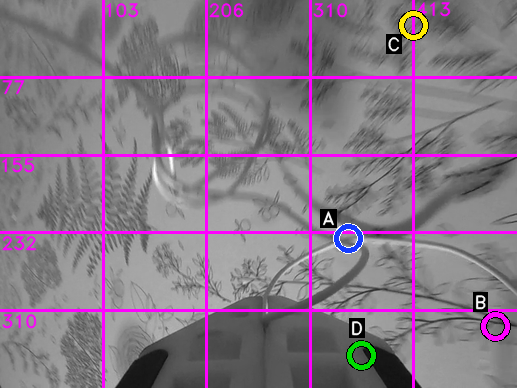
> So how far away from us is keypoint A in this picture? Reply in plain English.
Along the camera's viewing axis, keypoint A is 11.8 centimeters out.
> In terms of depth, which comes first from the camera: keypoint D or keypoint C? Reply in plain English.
Of keypoint D and keypoint C, the lower depth value goes to keypoint D.
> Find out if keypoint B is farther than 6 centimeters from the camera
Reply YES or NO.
YES.
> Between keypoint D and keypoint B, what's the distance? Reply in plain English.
distance from keypoint D to keypoint B is roughly 5.9 centimeters
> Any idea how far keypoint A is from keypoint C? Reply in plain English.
Keypoint C lies at a distance from keypoint A of about 8.1 centimeters.
